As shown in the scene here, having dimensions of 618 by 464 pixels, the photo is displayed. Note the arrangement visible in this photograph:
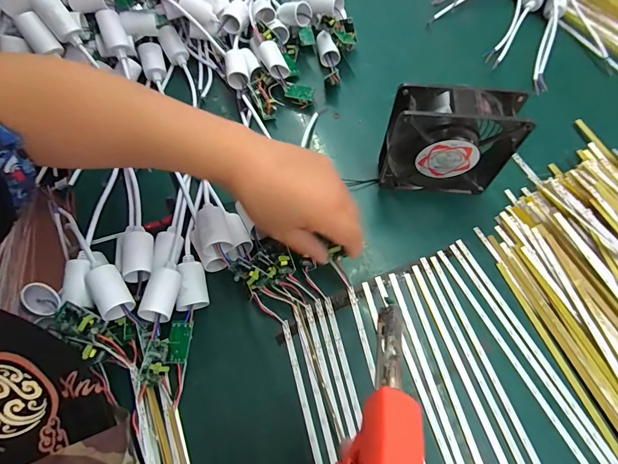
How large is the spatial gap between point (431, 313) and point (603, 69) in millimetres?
446

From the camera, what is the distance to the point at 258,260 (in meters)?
0.349

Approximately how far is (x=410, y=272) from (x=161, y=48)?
0.440m

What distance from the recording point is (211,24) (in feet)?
1.599

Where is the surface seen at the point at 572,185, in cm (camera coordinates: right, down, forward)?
(28.2, -5.0, 38.9)

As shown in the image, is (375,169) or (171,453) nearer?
(171,453)

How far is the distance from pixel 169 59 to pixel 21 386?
1.395 feet

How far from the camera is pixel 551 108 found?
0.479m

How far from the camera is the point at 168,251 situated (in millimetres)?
355

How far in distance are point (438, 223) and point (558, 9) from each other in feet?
1.353

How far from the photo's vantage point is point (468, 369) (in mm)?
336

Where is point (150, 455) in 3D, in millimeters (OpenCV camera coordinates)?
(-128, 180, 293)

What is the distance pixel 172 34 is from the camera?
1.619 feet

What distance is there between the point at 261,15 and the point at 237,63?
8.4cm

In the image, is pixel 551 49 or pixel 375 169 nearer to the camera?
pixel 375 169

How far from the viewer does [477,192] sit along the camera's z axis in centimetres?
41.6

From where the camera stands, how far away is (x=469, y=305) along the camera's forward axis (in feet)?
1.201

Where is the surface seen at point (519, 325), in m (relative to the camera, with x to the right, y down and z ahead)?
(0.207, 0.093, 0.358)

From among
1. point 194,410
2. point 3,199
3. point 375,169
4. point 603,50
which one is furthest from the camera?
point 603,50

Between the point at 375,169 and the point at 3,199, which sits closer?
the point at 3,199

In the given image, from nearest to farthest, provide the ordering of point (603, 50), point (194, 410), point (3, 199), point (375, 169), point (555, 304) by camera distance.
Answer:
point (3, 199) < point (194, 410) < point (555, 304) < point (375, 169) < point (603, 50)

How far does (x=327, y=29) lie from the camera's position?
501 mm

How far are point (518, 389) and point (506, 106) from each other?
0.856 ft
